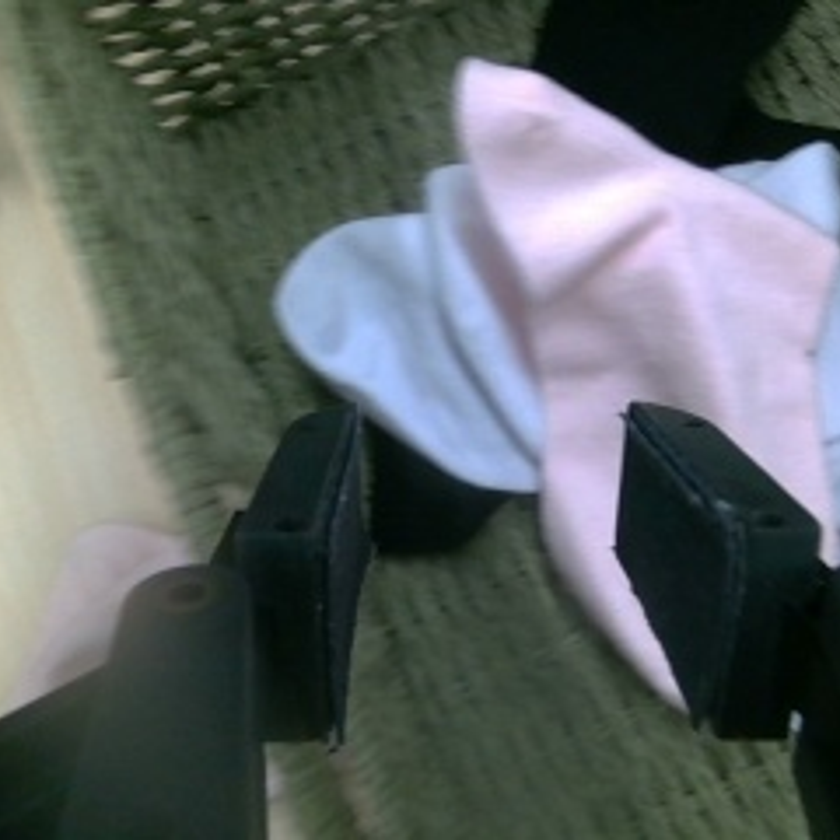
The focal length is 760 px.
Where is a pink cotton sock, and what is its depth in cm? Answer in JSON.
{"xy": [670, 274], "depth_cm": 17.4}
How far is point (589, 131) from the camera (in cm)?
16.8
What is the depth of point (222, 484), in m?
0.141
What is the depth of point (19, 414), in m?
0.263
